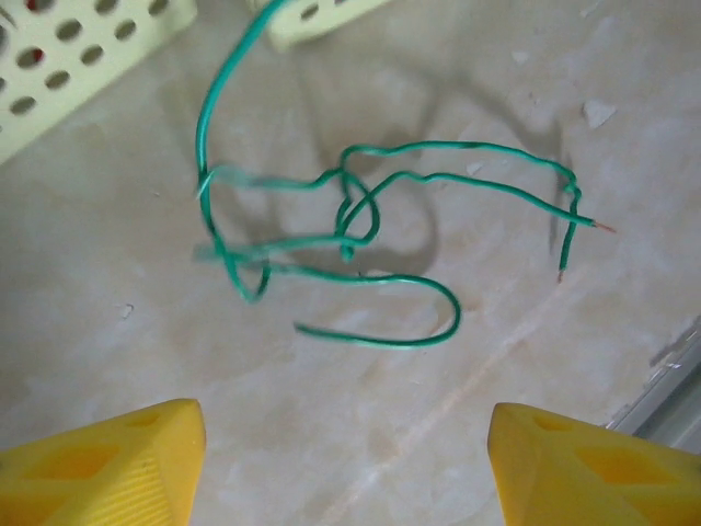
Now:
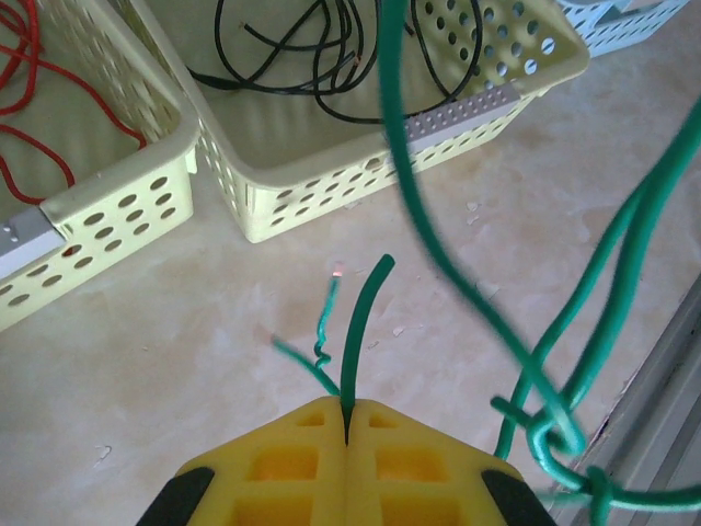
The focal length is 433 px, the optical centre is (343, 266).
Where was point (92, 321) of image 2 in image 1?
[91, 162]
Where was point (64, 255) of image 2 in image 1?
[20, 65]
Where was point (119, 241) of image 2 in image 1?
[99, 49]
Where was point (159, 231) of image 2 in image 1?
[154, 38]
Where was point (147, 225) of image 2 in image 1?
[132, 24]
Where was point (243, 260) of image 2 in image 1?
[269, 77]
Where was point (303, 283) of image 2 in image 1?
[349, 106]
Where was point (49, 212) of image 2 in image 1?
out of view
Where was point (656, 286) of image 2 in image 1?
out of view
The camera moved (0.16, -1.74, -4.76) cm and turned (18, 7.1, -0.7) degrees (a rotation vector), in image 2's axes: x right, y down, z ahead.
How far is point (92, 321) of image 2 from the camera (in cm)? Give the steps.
Same point in image 1: (91, 162)
Lens distortion: small
Without the rotation = (91, 162) rotated by (-18, -7.1, 0.7) degrees = (22, 294)
Shift in x = 22 - 92 = -70 px
Pixels from centre = 22 - 343 = -321 px
Depth = (focal length · move right - pixels from centre · move ahead) / shift = (433 · 0.16 - (-321) · (-4.76)) / (-70) = (69.28 - 1527.96) / (-70) = -1458.68 / (-70) = 20.8 cm
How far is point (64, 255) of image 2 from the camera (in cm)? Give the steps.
Same point in image 1: (20, 65)
Lens distortion: small
Without the rotation = (20, 65) rotated by (-18, -7.1, 0.7) degrees = (-33, 198)
Shift in x = -33 - 64 = -97 px
Pixels from centre = -33 - 343 = -376 px
Depth = (focal length · move right - pixels from centre · move ahead) / shift = (433 · 0.16 - (-376) · (-4.76)) / (-97) = (69.28 - 1789.76) / (-97) = -1720.48 / (-97) = 17.7 cm
